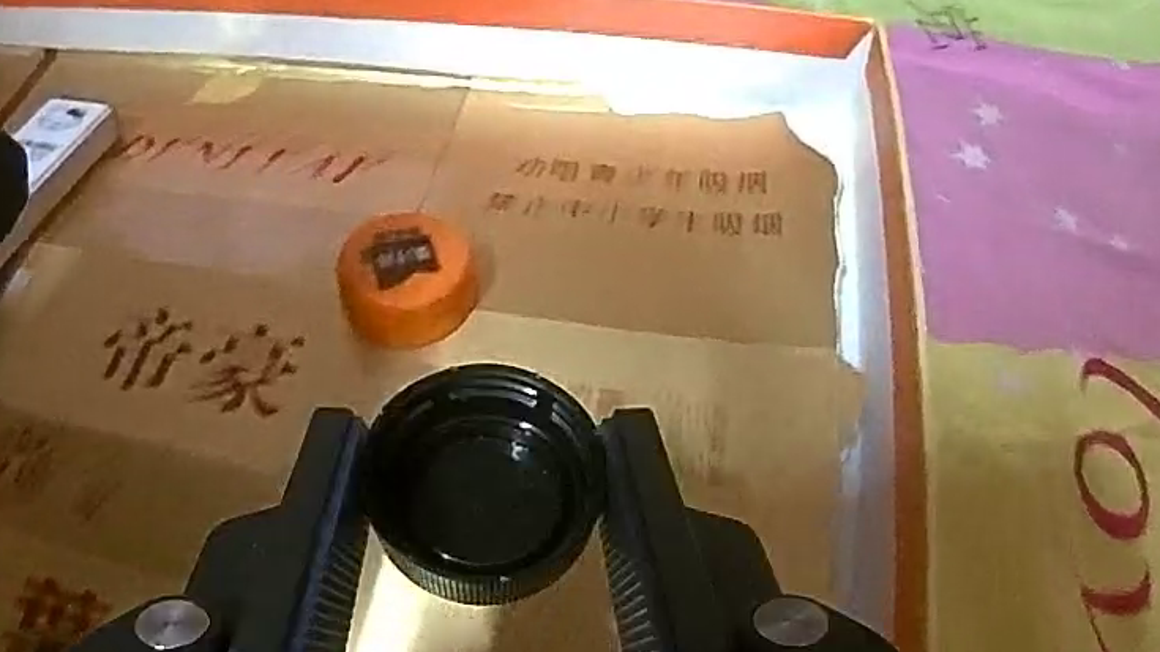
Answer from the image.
The physical width of the orange cap at pixel (407, 283) comes out to 3 centimetres.
